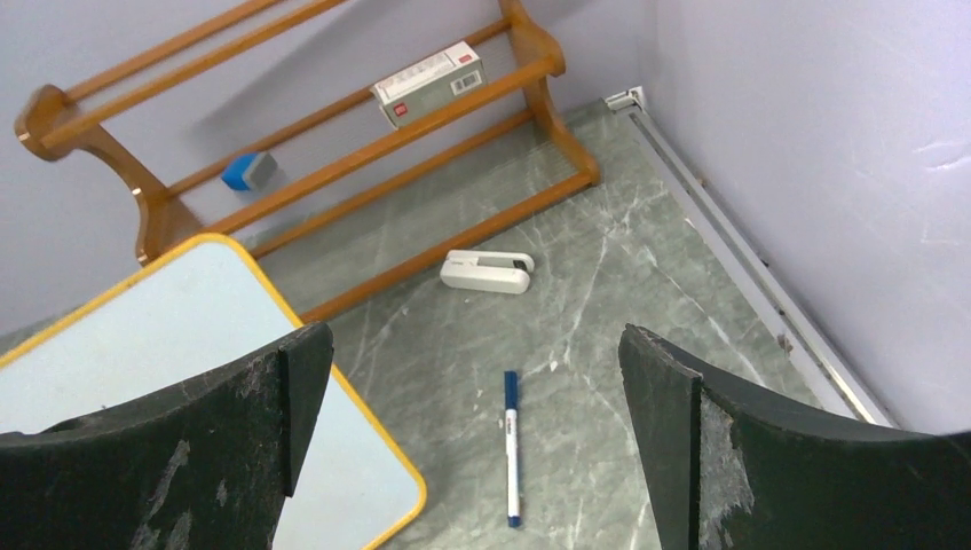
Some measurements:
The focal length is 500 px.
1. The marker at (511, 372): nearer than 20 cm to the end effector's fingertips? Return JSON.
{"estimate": false}
